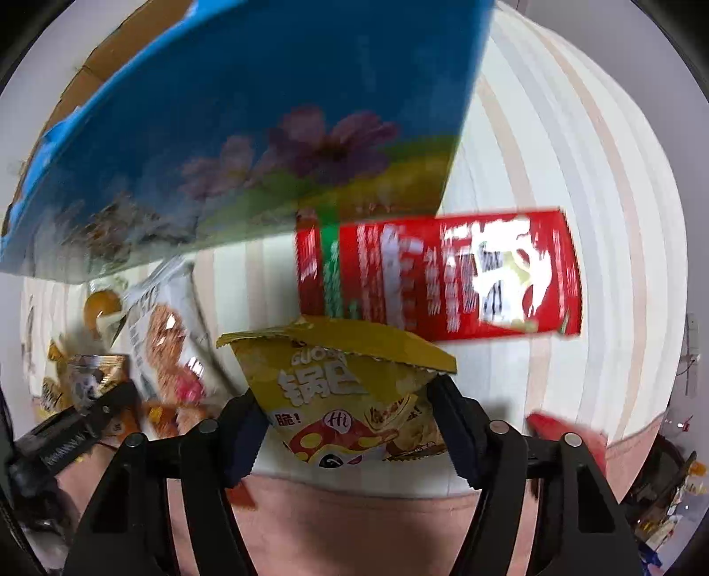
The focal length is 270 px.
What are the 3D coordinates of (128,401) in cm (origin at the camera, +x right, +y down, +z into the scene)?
(-15.2, 6.8, 13.1)

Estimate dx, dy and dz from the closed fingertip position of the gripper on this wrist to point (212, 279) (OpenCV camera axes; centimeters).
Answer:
(-7.5, -4.8, 0.3)

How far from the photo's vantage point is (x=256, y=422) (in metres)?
0.088

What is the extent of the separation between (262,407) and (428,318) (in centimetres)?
7.4

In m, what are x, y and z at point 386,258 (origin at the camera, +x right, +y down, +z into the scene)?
(0.015, -0.018, 0.116)

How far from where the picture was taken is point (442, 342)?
0.362ft

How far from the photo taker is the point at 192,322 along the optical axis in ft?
0.436

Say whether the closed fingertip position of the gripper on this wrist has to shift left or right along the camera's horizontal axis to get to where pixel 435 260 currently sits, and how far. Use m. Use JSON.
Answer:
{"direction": "right", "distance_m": 0.034}

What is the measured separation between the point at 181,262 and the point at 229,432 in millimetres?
108

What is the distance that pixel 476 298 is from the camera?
0.352 feet

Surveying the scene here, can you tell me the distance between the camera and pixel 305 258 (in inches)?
4.87

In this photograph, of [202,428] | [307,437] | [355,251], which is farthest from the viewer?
[355,251]

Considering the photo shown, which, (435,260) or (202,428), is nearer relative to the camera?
(202,428)

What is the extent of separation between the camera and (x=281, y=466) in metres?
0.124

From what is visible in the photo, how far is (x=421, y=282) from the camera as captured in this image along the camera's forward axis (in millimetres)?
113

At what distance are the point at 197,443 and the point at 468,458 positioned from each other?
0.082 meters

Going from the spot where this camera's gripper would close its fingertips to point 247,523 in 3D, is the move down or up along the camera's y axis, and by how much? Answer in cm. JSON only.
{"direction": "down", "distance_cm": 11.2}

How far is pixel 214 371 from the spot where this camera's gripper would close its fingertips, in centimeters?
7.5

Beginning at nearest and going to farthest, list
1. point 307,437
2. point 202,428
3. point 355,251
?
1. point 202,428
2. point 307,437
3. point 355,251

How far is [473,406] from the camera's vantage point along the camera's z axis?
8.4 centimetres

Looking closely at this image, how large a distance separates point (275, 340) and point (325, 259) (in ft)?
0.161

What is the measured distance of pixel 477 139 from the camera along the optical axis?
0.108 meters

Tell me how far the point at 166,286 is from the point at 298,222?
95mm

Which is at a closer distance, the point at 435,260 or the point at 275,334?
the point at 275,334

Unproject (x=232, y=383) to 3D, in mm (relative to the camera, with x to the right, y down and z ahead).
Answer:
(-64, 44, 132)

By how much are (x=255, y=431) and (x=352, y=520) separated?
8.7cm

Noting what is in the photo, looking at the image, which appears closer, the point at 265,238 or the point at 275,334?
the point at 275,334
